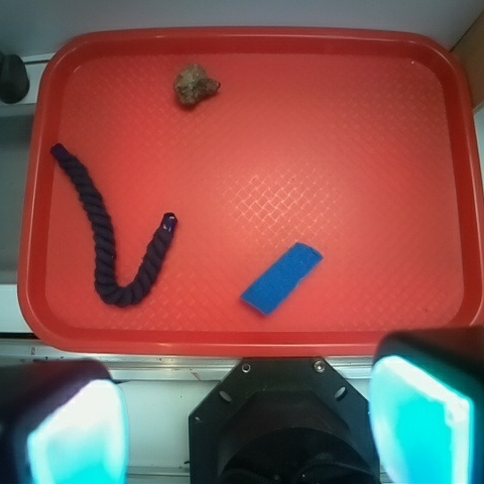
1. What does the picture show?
A red tray holding a dark twisted rope, a blue rectangular piece and a small brown lump, seen from above with a gripper at the bottom edge.
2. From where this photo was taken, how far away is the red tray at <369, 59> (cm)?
30.9 centimeters
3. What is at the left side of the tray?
A dark twisted rope
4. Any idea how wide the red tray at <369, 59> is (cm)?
39.9 centimeters
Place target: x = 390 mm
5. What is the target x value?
The target x value is 390 mm.
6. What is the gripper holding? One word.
Nothing
